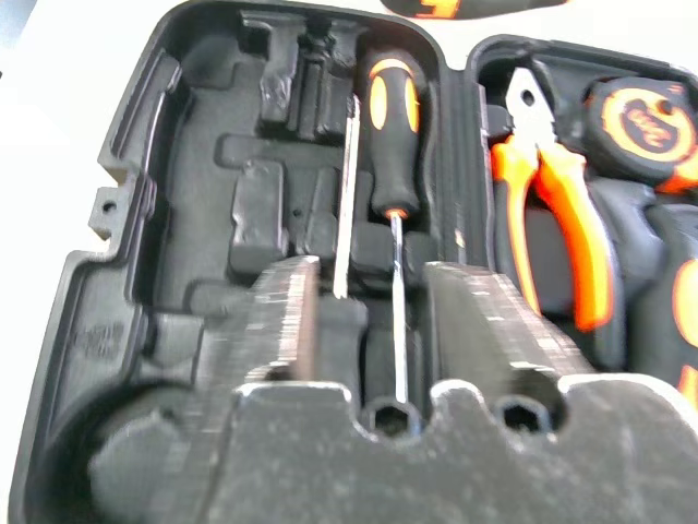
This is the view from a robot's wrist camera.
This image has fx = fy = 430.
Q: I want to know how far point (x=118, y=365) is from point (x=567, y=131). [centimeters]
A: 20.9 centimeters.
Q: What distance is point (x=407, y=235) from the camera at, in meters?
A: 0.170 meters.
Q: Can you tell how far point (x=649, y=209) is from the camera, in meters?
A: 0.180 meters.
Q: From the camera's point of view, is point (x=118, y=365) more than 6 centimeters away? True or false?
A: True.
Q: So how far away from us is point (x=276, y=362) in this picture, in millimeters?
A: 67 millimeters.
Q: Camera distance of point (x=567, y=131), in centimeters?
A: 19.8 centimeters.
